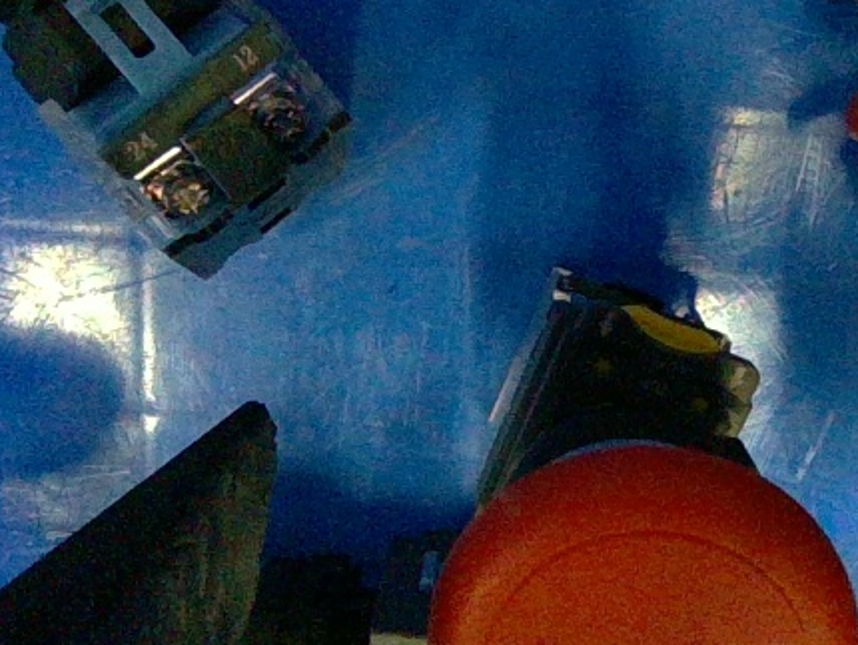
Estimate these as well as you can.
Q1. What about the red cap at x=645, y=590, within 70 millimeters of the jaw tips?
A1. yes

